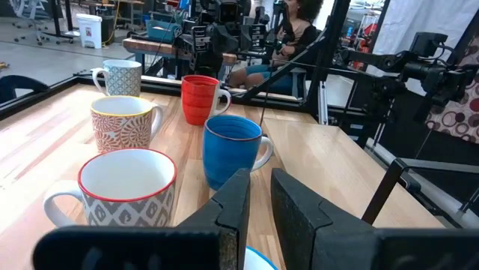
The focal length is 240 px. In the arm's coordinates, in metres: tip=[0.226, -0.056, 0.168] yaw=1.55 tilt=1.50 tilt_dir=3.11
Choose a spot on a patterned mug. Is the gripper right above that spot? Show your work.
Patterned mug: at (125, 124)
Going straight down, the gripper lands: below the picture
Error right in the picture: about -0.162 m
Error up in the picture: about 0.222 m
Picture right, in the arm's axes = (cos(yaw), sin(yaw)) = (cos(1.55), sin(1.55)) = (0.021, 1.000)
Picture up, in the arm's axes = (-sin(yaw), cos(yaw)) = (-1.000, 0.021)
Move = error right * picture right + error up * picture up = -0.162 * (0.021, 1.000) + 0.222 * (-1.000, 0.021) = (-0.225, -0.157) m
New position = tip + move = (0.226, -0.056) + (-0.225, -0.157) = (0.001, -0.213) m
Distance to move = sqrt((-0.225)^2 + (-0.157)^2) = 0.274 m
Lined up (within 0.02 m)? 0.274 >= 0.02, so no
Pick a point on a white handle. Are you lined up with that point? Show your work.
White handle: at (63, 187)
Going straight down, the gripper lands: below the picture
Error right in the picture: about -0.155 m
Error up in the picture: about 0.081 m
Picture right, in the arm's axes = (cos(yaw), sin(yaw)) = (cos(1.55), sin(1.55)) = (0.021, 1.000)
Picture up, in the arm's axes = (-sin(yaw), cos(yaw)) = (-1.000, 0.021)
Move = error right * picture right + error up * picture up = -0.155 * (0.021, 1.000) + 0.081 * (-1.000, 0.021) = (-0.084, -0.153) m
New position = tip + move = (0.226, -0.056) + (-0.084, -0.153) = (0.142, -0.209) m
Distance to move = sqrt((-0.084)^2 + (-0.153)^2) = 0.175 m
Lined up (within 0.02 m)? 0.175 >= 0.02, so no
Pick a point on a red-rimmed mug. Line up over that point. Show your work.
Red-rimmed mug: at (123, 187)
Going straight down, the gripper lands: below the picture
Error right in the picture: about -0.119 m
Error up in the picture: about 0.118 m
Picture right, in the arm's axes = (cos(yaw), sin(yaw)) = (cos(1.55), sin(1.55)) = (0.021, 1.000)
Picture up, in the arm's axes = (-sin(yaw), cos(yaw)) = (-1.000, 0.021)
Move = error right * picture right + error up * picture up = -0.119 * (0.021, 1.000) + 0.118 * (-1.000, 0.021) = (-0.120, -0.117) m
New position = tip + move = (0.226, -0.056) + (-0.120, -0.117) = (0.106, -0.173) m
Distance to move = sqrt((-0.120)^2 + (-0.117)^2) = 0.168 m
Lined up already (within 0.02 m)? 0.168 >= 0.02, so no
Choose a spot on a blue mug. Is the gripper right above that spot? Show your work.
Blue mug: at (227, 142)
Going straight down, the gripper lands: below the picture
Error right in the picture: about -0.018 m
Error up in the picture: about 0.206 m
Picture right, in the arm's axes = (cos(yaw), sin(yaw)) = (cos(1.55), sin(1.55)) = (0.021, 1.000)
Picture up, in the arm's axes = (-sin(yaw), cos(yaw)) = (-1.000, 0.021)
Move = error right * picture right + error up * picture up = -0.018 * (0.021, 1.000) + 0.206 * (-1.000, 0.021) = (-0.206, -0.014) m
New position = tip + move = (0.226, -0.056) + (-0.206, -0.014) = (0.020, -0.070) m
Distance to move = sqrt((-0.206)^2 + (-0.014)^2) = 0.206 m
Lined up (within 0.02 m)? 0.206 >= 0.02, so no
